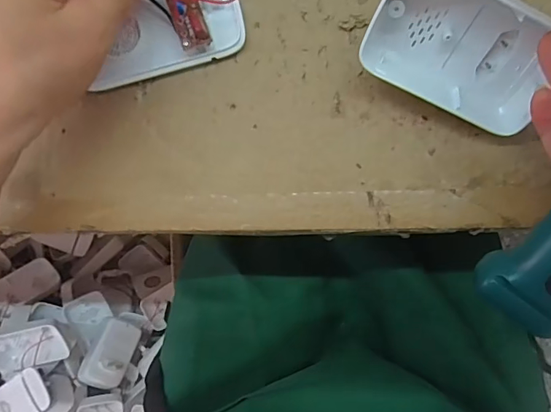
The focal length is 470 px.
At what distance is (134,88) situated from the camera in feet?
0.901

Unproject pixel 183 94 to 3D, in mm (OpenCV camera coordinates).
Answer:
(-51, -63, 273)

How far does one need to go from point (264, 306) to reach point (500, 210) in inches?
9.11

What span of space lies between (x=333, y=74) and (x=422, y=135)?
0.201 ft

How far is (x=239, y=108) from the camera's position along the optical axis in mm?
269

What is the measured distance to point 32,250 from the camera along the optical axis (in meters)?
0.849

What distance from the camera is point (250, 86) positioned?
0.882 ft

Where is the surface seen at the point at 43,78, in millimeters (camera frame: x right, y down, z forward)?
(-93, -52, 202)

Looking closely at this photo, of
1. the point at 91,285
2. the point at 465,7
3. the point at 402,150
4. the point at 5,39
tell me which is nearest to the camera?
the point at 5,39

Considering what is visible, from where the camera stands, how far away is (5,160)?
0.212 m

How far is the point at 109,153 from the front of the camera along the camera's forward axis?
0.275m

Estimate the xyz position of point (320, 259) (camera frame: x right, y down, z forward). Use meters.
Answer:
(0.043, 0.050, 0.437)

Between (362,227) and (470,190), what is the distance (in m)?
0.064

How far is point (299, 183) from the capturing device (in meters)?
0.263

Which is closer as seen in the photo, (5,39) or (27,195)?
(5,39)

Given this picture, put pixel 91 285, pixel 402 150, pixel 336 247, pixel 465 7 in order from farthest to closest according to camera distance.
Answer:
pixel 91 285
pixel 336 247
pixel 402 150
pixel 465 7

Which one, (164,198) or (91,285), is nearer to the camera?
(164,198)

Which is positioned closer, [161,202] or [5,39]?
[5,39]

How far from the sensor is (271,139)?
10.47 inches

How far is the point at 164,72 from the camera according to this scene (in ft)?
0.884

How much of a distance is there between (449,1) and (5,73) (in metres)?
0.199

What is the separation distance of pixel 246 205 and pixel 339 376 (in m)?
0.216

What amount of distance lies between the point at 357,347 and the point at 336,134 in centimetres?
25.9
